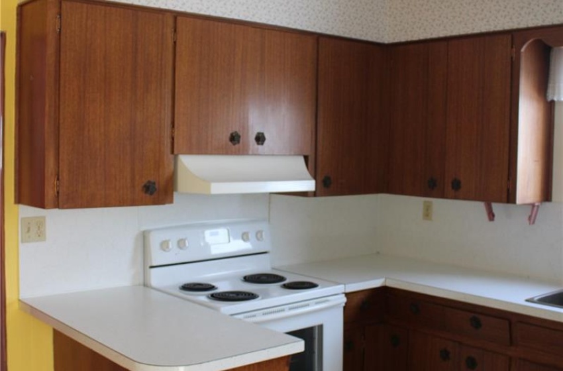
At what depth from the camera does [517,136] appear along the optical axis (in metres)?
3.26

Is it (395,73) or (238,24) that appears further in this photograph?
(395,73)

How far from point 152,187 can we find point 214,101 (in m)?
0.47

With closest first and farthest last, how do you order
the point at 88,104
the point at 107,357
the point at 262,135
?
1. the point at 107,357
2. the point at 88,104
3. the point at 262,135

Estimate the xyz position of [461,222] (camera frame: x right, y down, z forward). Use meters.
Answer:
(0.97, 0.20, 3.84)

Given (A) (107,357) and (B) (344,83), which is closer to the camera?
(A) (107,357)

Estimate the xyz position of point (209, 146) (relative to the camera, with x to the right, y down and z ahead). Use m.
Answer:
(-0.31, -0.17, 3.08)

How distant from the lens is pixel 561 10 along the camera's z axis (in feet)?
10.3

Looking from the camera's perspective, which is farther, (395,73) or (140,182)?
(395,73)

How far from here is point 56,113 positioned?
2.69 m

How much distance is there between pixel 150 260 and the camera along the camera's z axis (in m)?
3.23

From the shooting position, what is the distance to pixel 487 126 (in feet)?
11.1

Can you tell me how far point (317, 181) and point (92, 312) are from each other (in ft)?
4.15

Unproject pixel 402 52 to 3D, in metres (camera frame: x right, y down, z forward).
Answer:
(0.63, -0.69, 3.73)

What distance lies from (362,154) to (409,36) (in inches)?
29.4

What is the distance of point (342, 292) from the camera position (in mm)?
3346

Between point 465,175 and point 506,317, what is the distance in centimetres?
74

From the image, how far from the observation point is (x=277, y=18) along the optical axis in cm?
354

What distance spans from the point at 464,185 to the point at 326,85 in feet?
2.72

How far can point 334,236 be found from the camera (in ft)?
13.3

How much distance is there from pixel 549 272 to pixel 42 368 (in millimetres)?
2370

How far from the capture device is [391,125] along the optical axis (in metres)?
3.79

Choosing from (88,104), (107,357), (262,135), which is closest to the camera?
(107,357)
